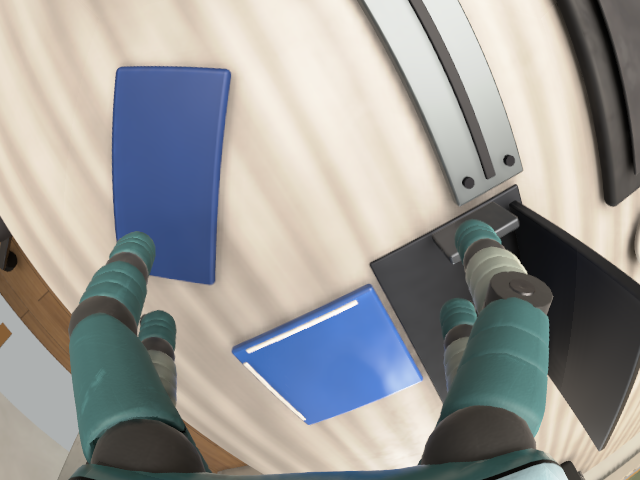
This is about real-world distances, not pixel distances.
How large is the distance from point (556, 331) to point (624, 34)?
0.25 meters

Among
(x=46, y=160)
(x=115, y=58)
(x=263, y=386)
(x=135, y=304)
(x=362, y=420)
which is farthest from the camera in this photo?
(x=362, y=420)

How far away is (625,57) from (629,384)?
0.23 m

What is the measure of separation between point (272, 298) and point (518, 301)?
20.0 centimetres

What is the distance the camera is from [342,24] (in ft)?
0.55

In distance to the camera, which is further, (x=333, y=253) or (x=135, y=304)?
(x=333, y=253)

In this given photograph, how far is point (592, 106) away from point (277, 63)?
243 millimetres

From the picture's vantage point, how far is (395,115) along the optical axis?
193mm

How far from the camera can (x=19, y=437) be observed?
1.40m

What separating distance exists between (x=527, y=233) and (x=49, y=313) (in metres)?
1.74

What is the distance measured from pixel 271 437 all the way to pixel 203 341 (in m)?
0.16

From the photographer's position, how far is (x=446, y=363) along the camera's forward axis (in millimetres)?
108

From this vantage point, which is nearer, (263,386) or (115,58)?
(115,58)

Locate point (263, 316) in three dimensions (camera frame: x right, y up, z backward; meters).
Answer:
(-0.045, -0.060, -0.251)

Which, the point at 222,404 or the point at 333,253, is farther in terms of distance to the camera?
the point at 222,404

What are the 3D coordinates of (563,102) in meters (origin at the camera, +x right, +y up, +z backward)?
(0.189, 0.107, -0.189)

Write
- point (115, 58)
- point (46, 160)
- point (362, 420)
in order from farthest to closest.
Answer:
1. point (362, 420)
2. point (46, 160)
3. point (115, 58)

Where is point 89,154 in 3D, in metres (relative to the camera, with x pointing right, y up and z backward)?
(-0.165, 0.061, -0.188)

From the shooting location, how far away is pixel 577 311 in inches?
6.59

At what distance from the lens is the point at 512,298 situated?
6.6cm

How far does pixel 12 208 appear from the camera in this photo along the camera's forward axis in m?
0.20

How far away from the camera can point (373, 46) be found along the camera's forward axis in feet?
0.57

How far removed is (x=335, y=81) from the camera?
18.3cm
